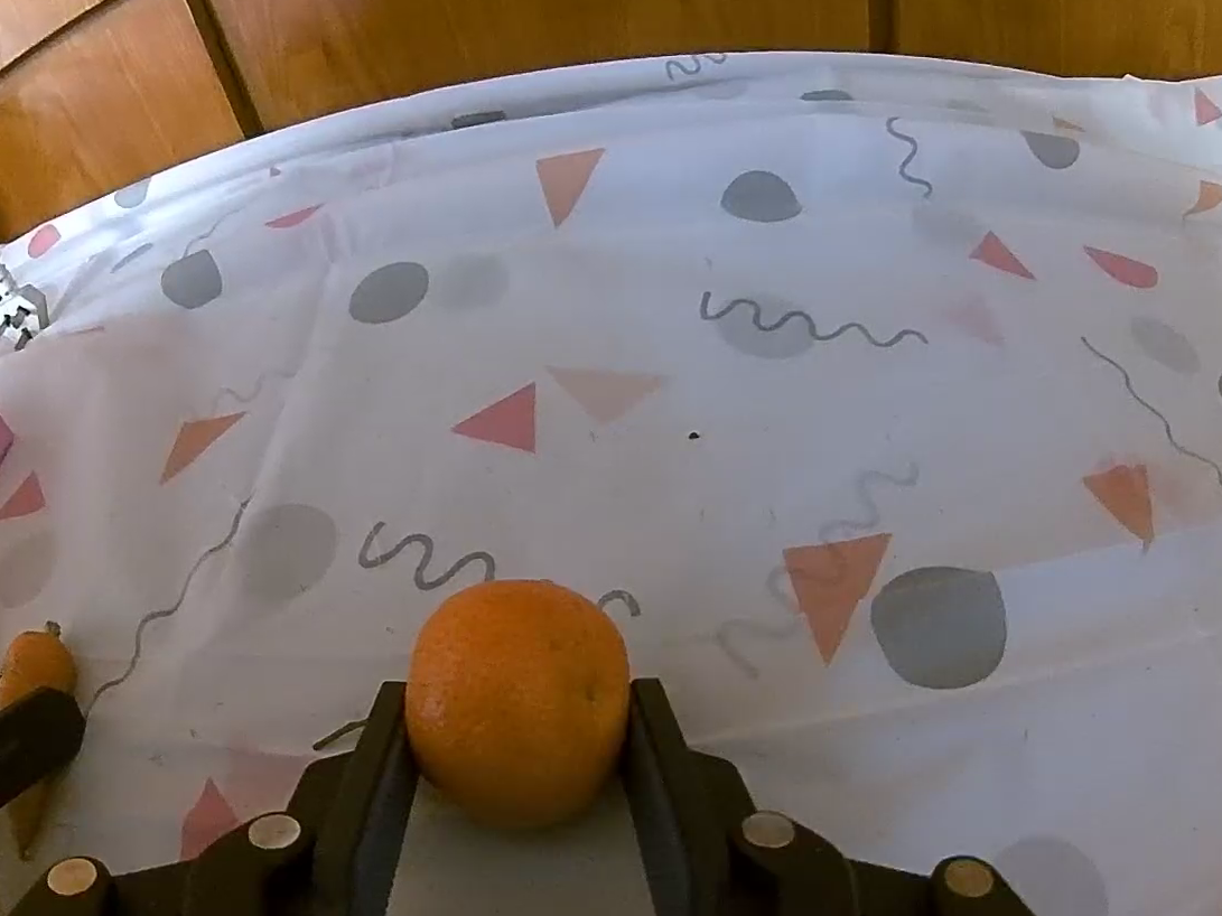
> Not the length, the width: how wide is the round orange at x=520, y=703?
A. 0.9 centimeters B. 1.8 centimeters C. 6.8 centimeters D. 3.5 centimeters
D
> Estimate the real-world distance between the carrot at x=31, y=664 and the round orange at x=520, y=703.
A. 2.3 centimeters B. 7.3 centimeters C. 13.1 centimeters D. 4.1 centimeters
C
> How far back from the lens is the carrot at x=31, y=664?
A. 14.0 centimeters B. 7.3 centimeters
A
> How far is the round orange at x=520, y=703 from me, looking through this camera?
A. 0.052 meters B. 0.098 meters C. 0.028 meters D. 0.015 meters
B
